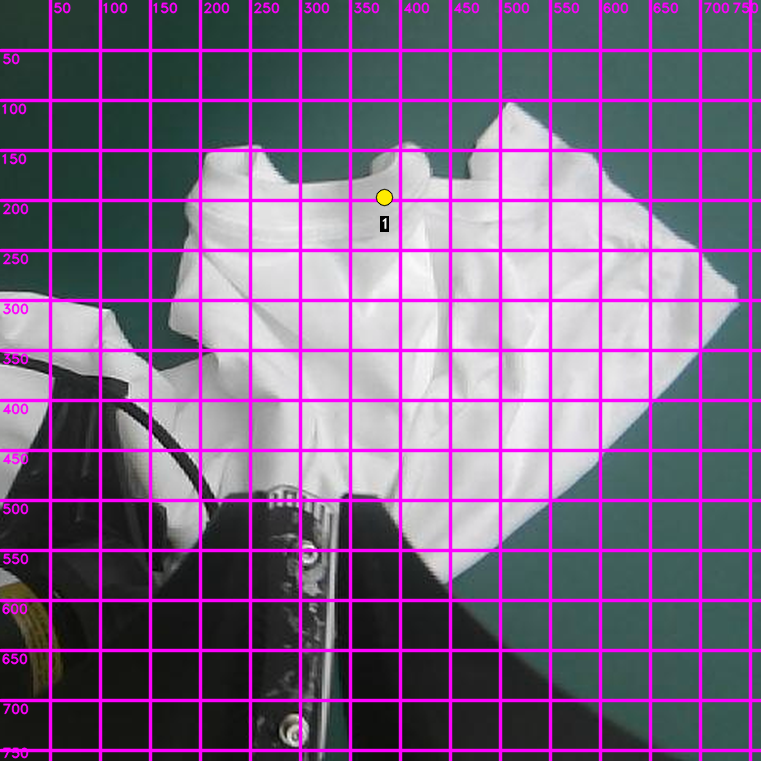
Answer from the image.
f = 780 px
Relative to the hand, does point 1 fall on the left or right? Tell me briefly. To grasp point 1, the jaws have to slide right.
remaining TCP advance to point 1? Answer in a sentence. In the gripper's forward direction, the gap from the tips to point 1 measures 0.269m.
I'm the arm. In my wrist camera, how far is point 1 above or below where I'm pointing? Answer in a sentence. Relative to where the jaws point in the wrist view, point 1 is 0.007m up.
